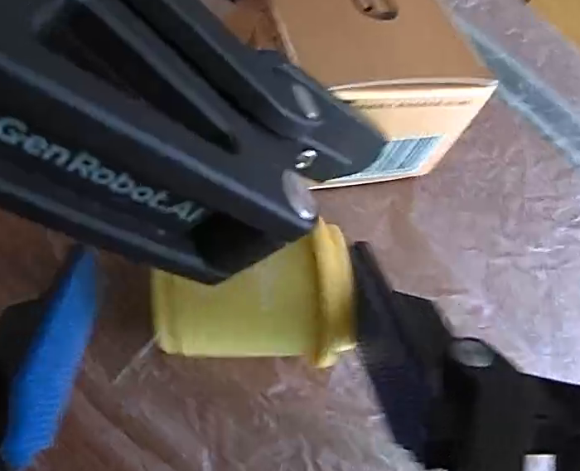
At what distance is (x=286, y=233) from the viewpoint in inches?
2.91

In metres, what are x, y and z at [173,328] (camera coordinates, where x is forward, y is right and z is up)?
(0.105, -0.024, -0.020)

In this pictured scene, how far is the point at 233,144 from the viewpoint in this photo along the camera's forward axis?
2.77 inches

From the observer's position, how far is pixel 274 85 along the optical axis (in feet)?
0.279

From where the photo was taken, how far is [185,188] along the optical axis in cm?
6.2

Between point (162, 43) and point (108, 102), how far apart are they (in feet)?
0.063

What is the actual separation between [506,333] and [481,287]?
18 mm

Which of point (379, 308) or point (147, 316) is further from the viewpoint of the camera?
point (147, 316)

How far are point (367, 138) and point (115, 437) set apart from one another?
0.093 meters

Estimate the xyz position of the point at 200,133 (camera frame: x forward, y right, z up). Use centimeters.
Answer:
(6.8, -1.2, 1.4)

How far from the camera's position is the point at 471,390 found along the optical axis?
0.249ft

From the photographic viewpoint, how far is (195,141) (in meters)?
0.062

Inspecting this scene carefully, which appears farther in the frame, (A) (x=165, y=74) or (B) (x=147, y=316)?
(B) (x=147, y=316)

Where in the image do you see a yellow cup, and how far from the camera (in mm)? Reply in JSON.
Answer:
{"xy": [246, 313], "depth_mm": 106}

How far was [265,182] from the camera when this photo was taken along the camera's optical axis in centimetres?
7.1

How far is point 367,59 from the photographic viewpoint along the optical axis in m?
0.118

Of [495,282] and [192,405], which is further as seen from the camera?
[495,282]
